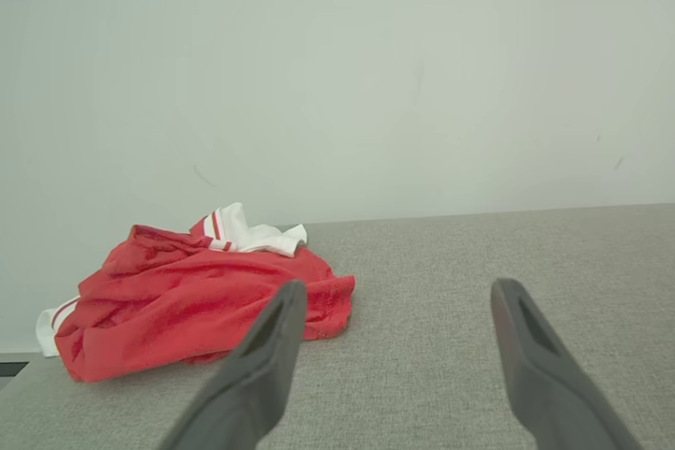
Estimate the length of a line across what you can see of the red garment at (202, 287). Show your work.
True size ≈ 18.4 cm
Edges: (73, 311), (327, 265)
Size in the image = √((327 − 73)² + (311 − 265)²) = 258 px
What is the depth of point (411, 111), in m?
0.59
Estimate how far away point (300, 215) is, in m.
0.66
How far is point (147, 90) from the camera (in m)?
0.59
